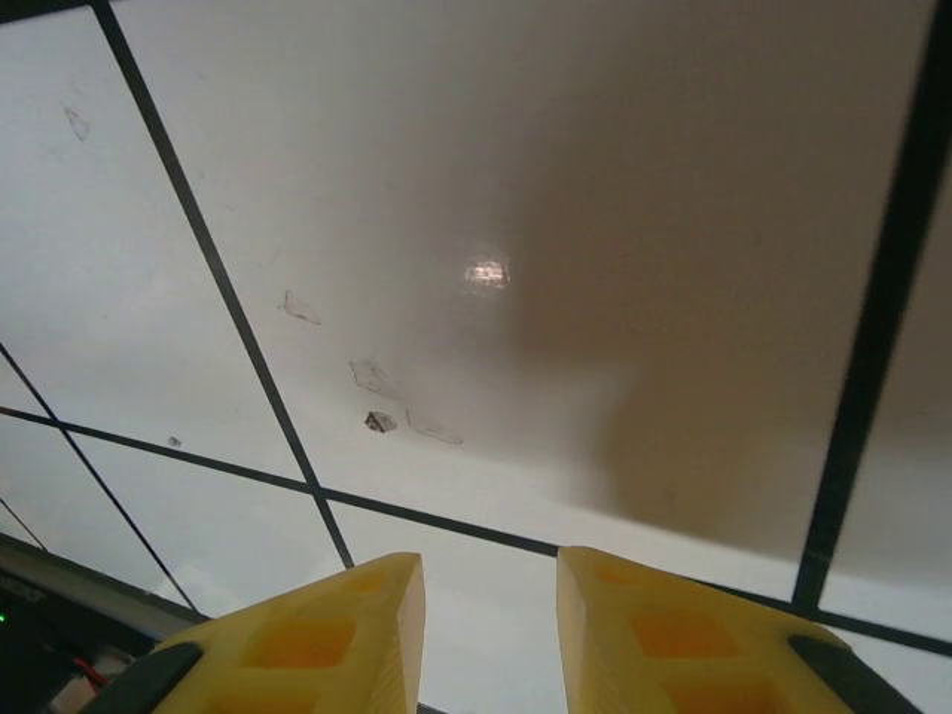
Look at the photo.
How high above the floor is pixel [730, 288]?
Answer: 0.0 centimetres
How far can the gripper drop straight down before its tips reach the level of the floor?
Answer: 1.8 centimetres
